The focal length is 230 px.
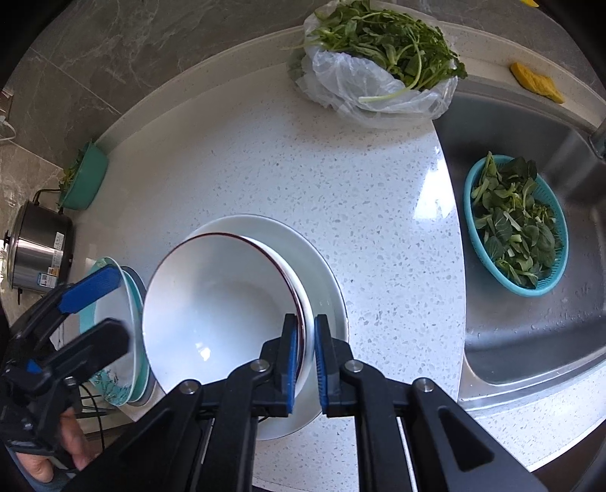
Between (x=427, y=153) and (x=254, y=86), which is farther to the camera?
(x=254, y=86)

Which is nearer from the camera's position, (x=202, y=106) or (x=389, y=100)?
(x=389, y=100)

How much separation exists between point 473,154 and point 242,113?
42.3 cm

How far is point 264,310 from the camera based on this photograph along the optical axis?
0.146 metres

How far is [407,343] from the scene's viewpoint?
0.165 m

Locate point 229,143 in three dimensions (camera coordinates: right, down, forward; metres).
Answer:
(-0.097, -0.155, 0.263)

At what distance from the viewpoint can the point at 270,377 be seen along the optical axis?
0.074 m

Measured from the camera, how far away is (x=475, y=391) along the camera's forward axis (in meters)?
0.159

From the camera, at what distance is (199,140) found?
286 mm

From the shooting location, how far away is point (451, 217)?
172 mm

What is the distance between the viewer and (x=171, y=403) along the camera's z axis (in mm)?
54

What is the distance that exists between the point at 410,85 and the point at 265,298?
0.232 meters

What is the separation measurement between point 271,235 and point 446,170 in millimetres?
177

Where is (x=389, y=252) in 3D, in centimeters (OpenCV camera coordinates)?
(7.1, -0.8, 18.3)

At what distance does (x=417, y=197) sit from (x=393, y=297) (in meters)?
0.092

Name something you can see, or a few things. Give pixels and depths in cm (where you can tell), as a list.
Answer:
- white speckled stone worktop (303, 170): 22.2 cm
- steel pot (38, 257)
- steel sink (530, 333)
- large round white plate (322, 273): 14.2 cm

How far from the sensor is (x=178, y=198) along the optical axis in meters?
0.270

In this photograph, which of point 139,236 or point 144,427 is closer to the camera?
point 144,427
